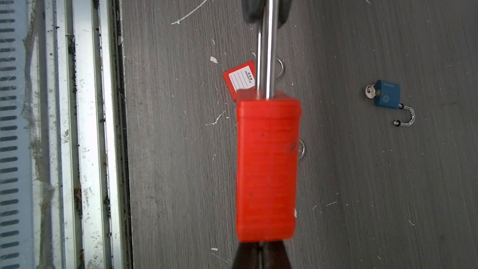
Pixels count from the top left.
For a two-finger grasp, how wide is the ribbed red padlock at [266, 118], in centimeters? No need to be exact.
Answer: 2 cm
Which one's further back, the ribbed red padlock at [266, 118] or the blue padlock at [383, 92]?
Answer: the blue padlock
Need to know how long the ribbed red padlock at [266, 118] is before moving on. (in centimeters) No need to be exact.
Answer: 4 cm
